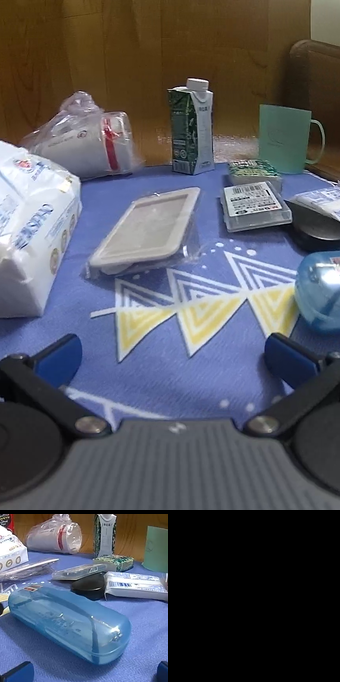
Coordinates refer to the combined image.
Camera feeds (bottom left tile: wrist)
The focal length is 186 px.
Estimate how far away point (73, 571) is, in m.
0.29
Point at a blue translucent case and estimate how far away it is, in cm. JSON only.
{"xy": [70, 619], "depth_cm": 14.7}
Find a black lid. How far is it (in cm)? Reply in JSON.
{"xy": [88, 585], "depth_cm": 24.9}
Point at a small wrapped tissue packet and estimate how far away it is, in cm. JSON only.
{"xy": [135, 585], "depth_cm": 24.8}
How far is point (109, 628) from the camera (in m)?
0.14
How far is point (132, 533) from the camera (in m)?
0.46
